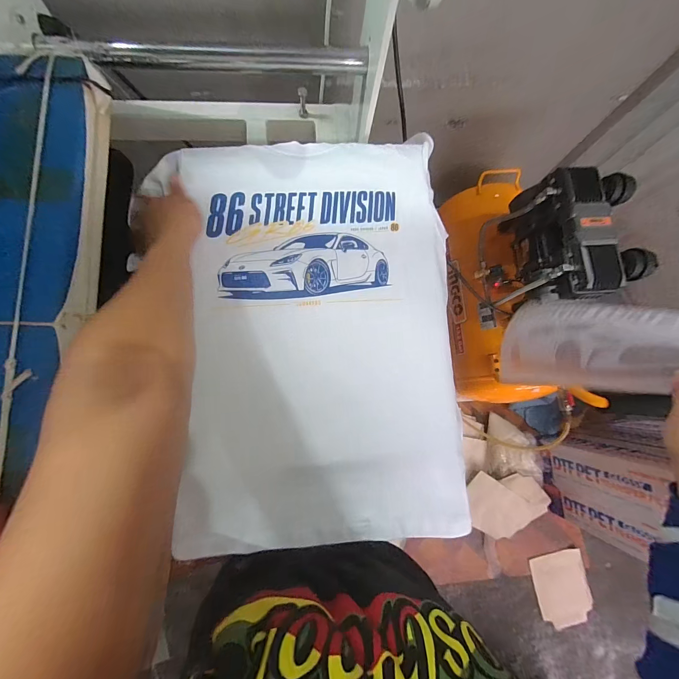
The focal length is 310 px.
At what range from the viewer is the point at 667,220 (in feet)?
2.915

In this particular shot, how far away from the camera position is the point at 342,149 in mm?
516

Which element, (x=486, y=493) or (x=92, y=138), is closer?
(x=92, y=138)

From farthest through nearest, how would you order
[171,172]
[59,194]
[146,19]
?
[146,19] → [171,172] → [59,194]

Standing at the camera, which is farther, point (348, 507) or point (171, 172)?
point (171, 172)

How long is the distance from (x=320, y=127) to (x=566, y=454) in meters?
1.385

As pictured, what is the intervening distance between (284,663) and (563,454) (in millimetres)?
1392

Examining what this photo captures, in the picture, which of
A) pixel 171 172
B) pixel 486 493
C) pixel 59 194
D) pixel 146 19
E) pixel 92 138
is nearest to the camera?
pixel 59 194

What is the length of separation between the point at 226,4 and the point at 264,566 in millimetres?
958

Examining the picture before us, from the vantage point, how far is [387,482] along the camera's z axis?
0.435 meters

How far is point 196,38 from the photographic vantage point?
628 millimetres

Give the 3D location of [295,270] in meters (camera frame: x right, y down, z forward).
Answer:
(-0.065, -0.104, 0.467)

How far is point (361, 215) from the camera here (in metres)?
0.487

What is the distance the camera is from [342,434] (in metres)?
0.447

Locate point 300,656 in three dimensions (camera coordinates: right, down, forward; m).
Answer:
(-0.025, 0.203, 0.200)

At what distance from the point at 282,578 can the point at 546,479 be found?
4.418 feet

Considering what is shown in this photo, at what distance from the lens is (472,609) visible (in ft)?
4.161

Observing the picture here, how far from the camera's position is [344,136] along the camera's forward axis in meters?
0.651

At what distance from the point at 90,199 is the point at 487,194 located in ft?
3.219

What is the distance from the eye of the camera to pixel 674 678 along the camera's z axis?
0.953 ft

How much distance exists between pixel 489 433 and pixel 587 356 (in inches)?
38.20

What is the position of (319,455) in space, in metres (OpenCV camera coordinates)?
(-0.028, 0.163, 0.437)

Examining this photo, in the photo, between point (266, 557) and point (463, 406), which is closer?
point (266, 557)
